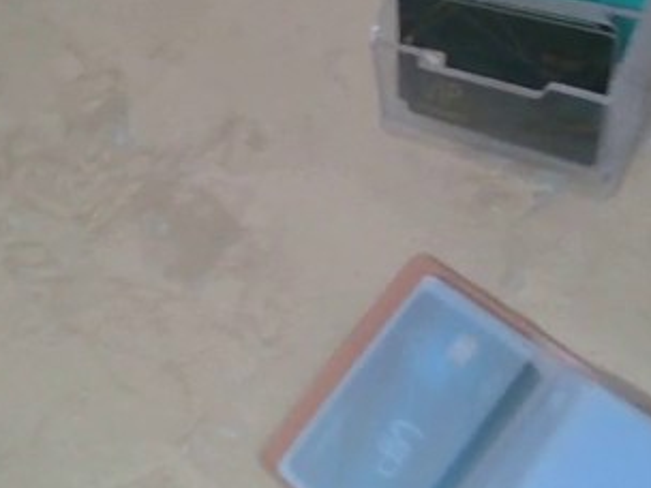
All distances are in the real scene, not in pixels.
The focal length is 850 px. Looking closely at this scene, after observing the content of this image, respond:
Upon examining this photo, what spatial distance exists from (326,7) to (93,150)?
14.4cm

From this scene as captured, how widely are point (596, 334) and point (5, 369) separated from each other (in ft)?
0.90

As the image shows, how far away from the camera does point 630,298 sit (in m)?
0.31

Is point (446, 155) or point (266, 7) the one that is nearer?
point (446, 155)

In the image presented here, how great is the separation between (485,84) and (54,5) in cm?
30.0

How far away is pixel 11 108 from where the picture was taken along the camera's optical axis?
481 millimetres

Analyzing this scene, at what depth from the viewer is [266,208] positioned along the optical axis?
1.269ft

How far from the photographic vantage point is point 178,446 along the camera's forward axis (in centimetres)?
35.7

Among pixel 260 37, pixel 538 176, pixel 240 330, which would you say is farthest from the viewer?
pixel 260 37

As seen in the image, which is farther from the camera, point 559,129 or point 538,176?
point 538,176

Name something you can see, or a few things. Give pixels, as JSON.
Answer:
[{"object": "clear box", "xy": [489, 138]}]

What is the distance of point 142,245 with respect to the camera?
1.331 ft

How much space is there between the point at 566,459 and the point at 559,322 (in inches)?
2.05

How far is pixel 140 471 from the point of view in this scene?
1.179 ft

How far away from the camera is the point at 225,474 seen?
34.5cm

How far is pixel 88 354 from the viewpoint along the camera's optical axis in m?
0.39

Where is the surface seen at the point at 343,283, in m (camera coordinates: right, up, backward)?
(0.008, -0.016, -0.357)

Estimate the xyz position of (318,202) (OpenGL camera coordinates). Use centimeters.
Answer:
(-0.3, 1.9, -37.7)
